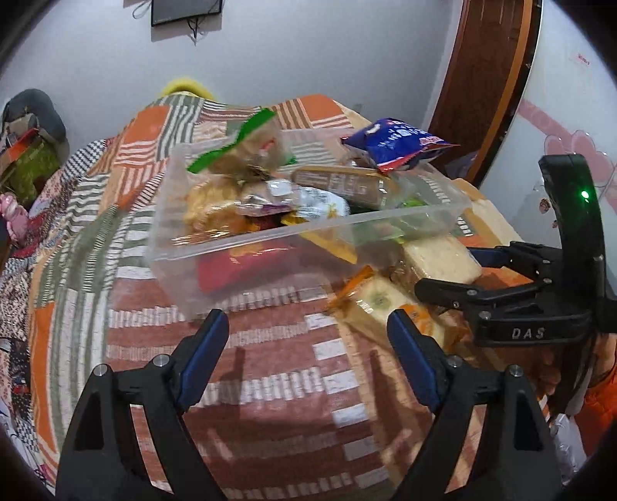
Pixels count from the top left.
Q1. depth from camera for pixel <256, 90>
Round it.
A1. Its depth is about 1.26 m.

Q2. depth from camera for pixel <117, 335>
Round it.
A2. Its depth is about 0.14 m.

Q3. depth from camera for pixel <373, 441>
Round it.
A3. Its depth is about 0.11 m.

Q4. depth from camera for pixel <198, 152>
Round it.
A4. Its depth is about 0.21 m.

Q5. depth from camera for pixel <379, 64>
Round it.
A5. Its depth is about 1.35 m.

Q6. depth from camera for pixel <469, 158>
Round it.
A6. Its depth is about 1.33 m.

